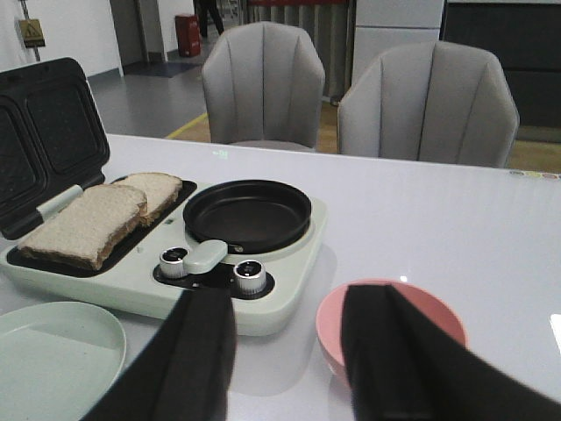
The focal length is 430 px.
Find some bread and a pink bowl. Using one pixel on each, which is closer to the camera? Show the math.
Bread: pixel (81, 236), depth ≈ 49.3 cm
Pink bowl: pixel (328, 316), depth ≈ 41.5 cm
Comparison: 41.5 < 49.3
Closer: pink bowl
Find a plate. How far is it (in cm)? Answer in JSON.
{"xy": [63, 350], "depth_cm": 44.3}
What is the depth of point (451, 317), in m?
0.405
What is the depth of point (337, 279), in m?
0.545
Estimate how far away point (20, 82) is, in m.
0.543
